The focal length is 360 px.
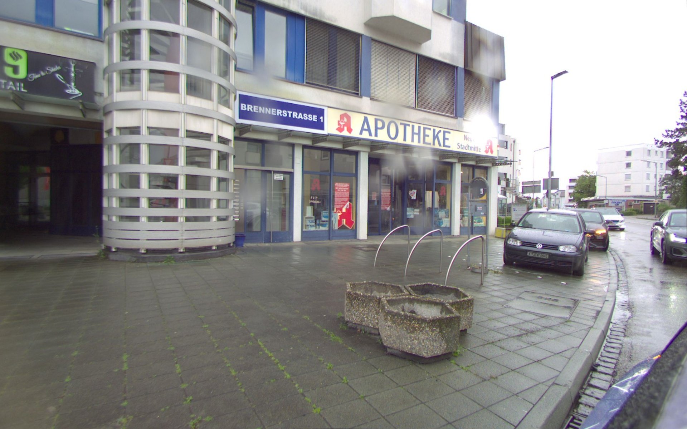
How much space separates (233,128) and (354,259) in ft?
14.7

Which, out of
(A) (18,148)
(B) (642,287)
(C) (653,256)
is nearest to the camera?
(B) (642,287)

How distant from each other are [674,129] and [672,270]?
168 feet

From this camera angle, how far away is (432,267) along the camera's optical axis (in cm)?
778

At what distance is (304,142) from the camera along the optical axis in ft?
37.1

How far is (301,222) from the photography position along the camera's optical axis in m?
11.5

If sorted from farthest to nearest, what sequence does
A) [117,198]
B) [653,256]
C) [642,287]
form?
[653,256], [117,198], [642,287]

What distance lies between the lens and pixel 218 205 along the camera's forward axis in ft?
32.4

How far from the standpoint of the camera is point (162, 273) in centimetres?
632

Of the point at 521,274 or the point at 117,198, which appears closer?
the point at 521,274

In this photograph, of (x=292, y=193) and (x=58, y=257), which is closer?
(x=58, y=257)

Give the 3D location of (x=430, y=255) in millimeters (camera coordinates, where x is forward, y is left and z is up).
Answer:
(9620, -2476, -1184)

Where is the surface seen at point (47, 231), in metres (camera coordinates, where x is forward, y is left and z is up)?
(13.52, 11.11, -0.77)

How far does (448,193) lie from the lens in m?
15.5

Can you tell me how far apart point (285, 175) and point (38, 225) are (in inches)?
416

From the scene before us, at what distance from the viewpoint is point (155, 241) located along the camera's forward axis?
7.29 meters

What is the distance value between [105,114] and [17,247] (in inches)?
172

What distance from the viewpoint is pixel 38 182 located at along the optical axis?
14.4 meters

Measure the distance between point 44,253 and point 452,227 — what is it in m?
13.6

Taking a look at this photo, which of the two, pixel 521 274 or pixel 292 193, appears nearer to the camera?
pixel 521 274

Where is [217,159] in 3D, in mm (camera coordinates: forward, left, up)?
(8036, 2761, 1105)

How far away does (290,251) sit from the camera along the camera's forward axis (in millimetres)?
9246

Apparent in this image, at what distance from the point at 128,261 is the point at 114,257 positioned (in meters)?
0.53
